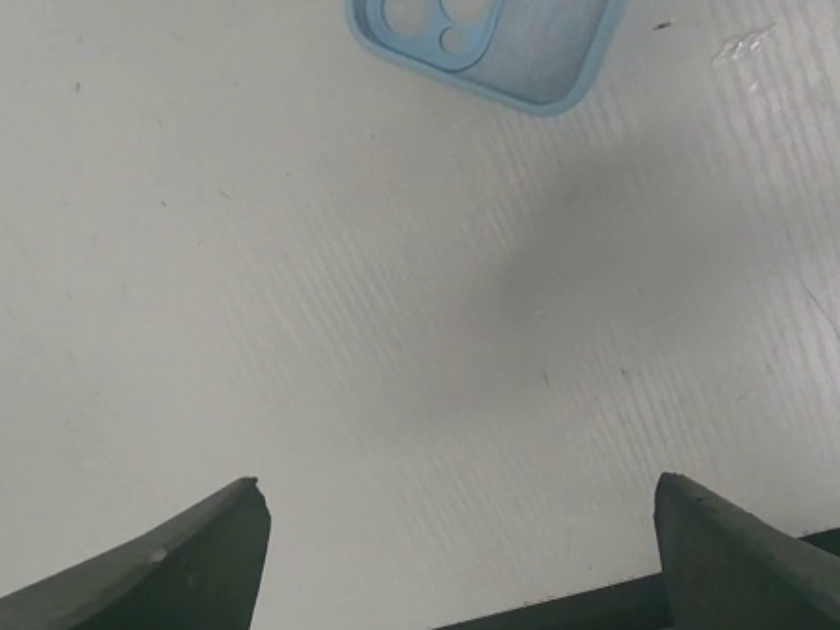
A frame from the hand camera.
the blue case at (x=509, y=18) horizontal side vs hand ... right
approach-axis distance from the gripper tips to the blue case (millimeters) ... 159
